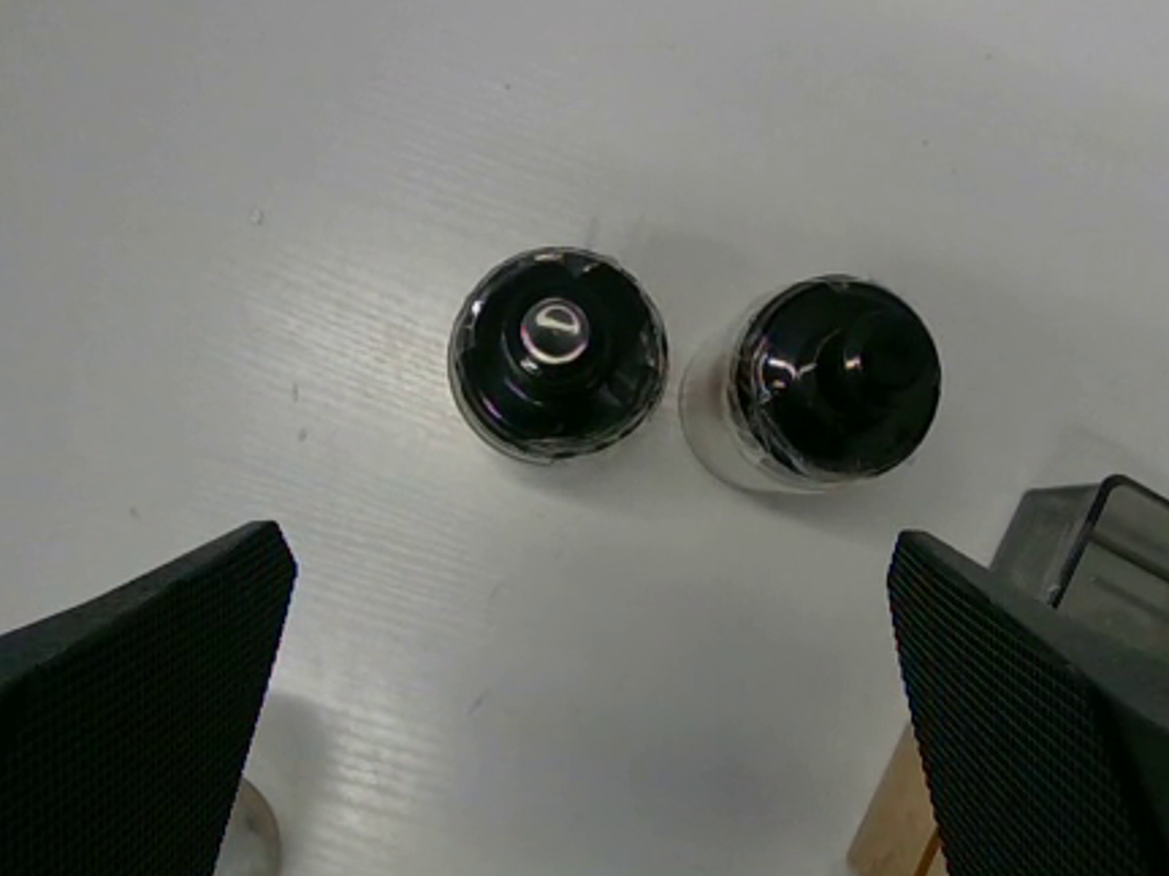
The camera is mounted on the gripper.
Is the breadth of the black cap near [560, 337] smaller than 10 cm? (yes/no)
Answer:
yes
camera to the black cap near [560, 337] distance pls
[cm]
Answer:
26.5 cm
